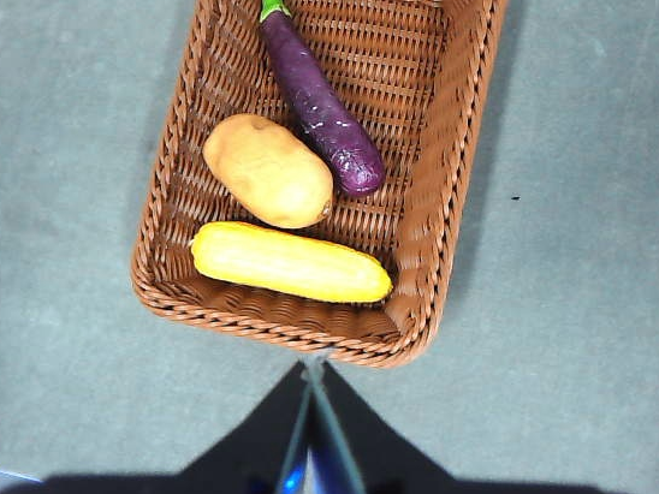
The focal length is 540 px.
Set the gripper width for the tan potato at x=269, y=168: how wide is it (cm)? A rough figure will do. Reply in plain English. The tan potato at x=269, y=168 measures 5 centimeters across.
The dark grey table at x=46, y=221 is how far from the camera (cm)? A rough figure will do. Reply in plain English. The depth of the dark grey table at x=46, y=221 is 42 centimeters.
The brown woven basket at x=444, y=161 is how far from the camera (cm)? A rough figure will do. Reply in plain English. The camera sees the brown woven basket at x=444, y=161 at a depth of 33 centimeters.
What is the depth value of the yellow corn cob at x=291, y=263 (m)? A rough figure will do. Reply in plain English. The yellow corn cob at x=291, y=263 lies at roughly 0.34 meters from the camera.
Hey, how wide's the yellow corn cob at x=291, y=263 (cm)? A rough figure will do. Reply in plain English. Edge to edge, the yellow corn cob at x=291, y=263 spans 4 centimeters.
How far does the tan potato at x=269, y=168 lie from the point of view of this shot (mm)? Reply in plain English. The tan potato at x=269, y=168 appears at a camera distance of 325 millimeters.
